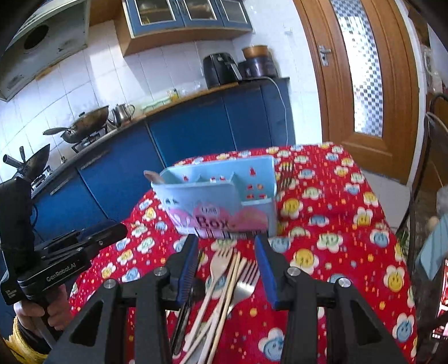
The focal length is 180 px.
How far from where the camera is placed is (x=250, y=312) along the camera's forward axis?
15.9 cm

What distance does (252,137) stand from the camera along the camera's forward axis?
3.931ft

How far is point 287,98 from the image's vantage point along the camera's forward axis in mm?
1365

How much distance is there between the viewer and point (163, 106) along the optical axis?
0.72m

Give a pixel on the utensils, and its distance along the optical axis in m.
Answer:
(226,287), 0.191 m

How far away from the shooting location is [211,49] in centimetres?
129.4

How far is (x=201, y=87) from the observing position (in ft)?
3.58

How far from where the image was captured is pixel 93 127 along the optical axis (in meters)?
0.70

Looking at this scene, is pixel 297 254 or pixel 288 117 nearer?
pixel 297 254

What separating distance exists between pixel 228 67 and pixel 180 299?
135.9 centimetres

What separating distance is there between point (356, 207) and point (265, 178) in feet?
0.57

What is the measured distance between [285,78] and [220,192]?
1.49m

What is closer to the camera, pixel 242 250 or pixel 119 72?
pixel 242 250

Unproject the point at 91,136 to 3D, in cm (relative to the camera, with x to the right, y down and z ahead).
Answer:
(-73.0, -26.7, 74.9)

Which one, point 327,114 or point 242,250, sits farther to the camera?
point 327,114

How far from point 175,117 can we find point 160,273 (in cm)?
83.9

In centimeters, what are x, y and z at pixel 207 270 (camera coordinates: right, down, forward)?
(-2.5, 12.6, 23.0)

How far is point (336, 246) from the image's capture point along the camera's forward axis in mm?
195
